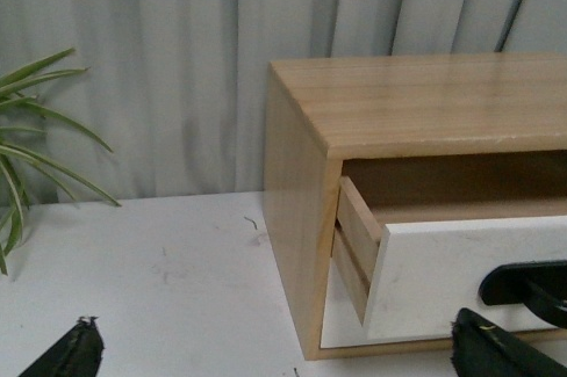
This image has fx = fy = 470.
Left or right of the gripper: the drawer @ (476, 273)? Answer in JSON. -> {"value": "right"}
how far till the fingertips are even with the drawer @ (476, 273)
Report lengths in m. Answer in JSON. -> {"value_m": 0.131}
